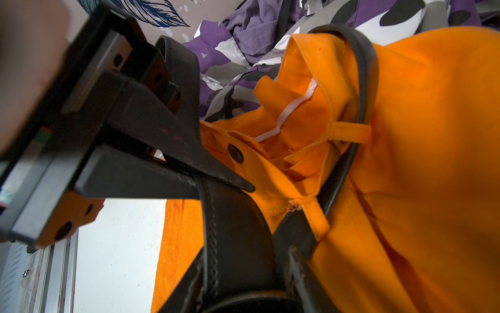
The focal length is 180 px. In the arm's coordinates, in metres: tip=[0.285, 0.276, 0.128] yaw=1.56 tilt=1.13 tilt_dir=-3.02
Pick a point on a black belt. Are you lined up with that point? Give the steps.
Black belt: at (232, 230)
Where the gripper would land, going straight down: (249, 254)
Gap right in the image: about -0.001 m
Gap up in the image: about 0.005 m
Image right, in the arm's axes = (cos(yaw), sin(yaw)) = (cos(1.56), sin(1.56)) = (0.011, 1.000)
Image up, in the arm's axes = (-sin(yaw), cos(yaw)) = (-1.000, 0.011)
Move = gap right * image right + gap up * image up = -0.001 * (0.011, 1.000) + 0.005 * (-1.000, 0.011) = (-0.005, -0.001) m
New position = tip + move = (0.285, 0.276) + (-0.005, -0.001) = (0.280, 0.275) m
Length of the move = sqrt((-0.005)^2 + (-0.001)^2) = 0.005 m
Lined up (within 0.02 m)? 0.005 < 0.02, so yes
